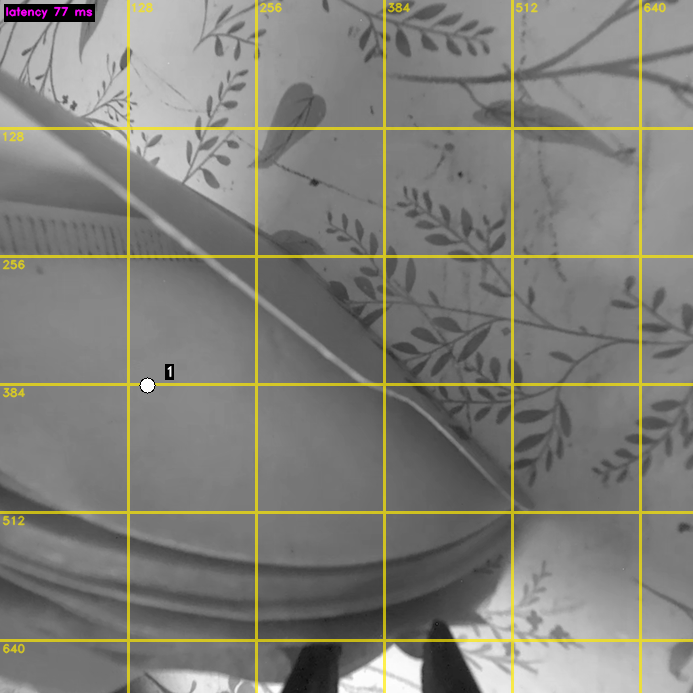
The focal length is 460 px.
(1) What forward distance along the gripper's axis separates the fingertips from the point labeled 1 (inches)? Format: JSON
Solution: {"result_in": 0.5}
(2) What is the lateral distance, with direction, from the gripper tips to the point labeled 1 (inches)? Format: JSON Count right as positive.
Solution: {"right_in": -1.6}
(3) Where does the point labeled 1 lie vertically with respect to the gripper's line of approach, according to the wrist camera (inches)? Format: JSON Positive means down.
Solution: {"down_in": -2.0}
